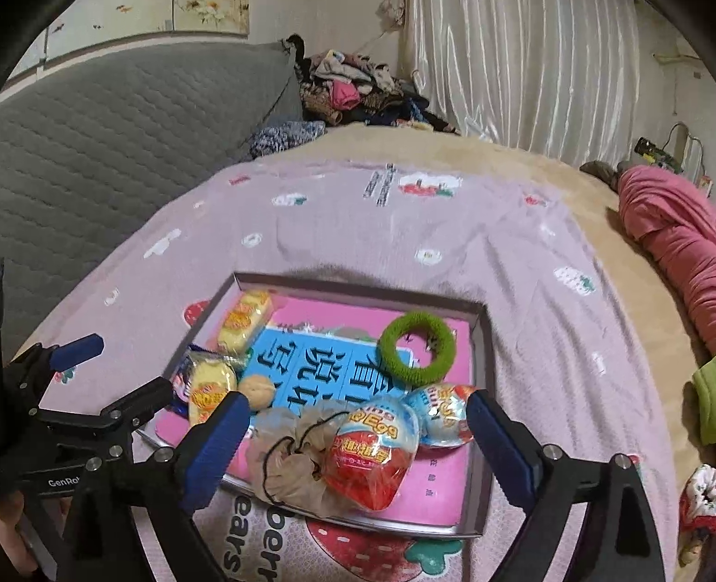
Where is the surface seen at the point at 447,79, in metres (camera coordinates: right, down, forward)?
(0.671, -1.633, 1.643)

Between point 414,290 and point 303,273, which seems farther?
point 303,273

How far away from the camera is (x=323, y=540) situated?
0.147 metres

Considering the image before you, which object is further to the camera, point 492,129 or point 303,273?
point 492,129

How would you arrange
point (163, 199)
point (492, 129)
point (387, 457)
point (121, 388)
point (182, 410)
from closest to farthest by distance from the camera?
point (387, 457)
point (182, 410)
point (121, 388)
point (163, 199)
point (492, 129)

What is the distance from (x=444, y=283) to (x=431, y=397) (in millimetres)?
175

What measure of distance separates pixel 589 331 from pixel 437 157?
0.726 metres

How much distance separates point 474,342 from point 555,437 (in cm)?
13.0

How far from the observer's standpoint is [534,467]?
0.059 meters

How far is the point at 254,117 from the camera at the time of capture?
0.982 m

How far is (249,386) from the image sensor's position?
0.219 m

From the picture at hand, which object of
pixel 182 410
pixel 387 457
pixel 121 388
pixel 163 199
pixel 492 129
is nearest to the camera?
pixel 387 457

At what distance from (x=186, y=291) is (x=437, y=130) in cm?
189.8

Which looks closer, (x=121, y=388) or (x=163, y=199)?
(x=121, y=388)

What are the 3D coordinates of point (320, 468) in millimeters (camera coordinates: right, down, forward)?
(-25, 115, 158)

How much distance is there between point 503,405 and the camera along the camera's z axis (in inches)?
8.59

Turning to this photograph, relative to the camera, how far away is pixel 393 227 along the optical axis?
0.438m

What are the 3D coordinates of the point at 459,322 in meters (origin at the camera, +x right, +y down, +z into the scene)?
(0.109, 0.033, 0.292)

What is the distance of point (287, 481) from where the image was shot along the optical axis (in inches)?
5.68

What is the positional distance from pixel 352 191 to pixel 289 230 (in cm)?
18.6

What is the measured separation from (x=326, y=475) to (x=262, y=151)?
3.701 feet

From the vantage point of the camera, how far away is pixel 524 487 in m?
0.057

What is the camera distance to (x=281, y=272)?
36.5 cm
